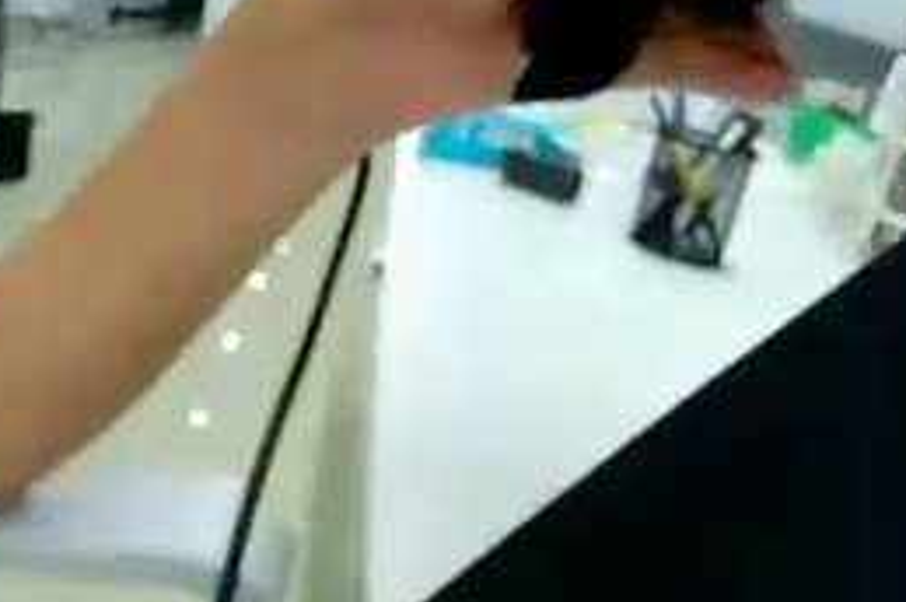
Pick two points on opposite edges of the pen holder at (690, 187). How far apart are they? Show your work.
Physical span ≈ 7.4 cm
Edges: (649, 171), (739, 199)
Span in pixels = √((739 - 649)² + (199 - 171)²) = 94 px
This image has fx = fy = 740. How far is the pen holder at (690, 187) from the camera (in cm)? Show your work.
Distance = focal length × physical span / span in pixels = 740 × 7.4 / 94 = 58.3 cm
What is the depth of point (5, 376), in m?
0.215
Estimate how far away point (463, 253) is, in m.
0.474
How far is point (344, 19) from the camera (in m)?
0.165
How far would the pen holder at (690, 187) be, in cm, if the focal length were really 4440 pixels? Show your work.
Distance = focal length × physical span / span in pixels = 4440 × 7.4 / 94 = 349.5 cm
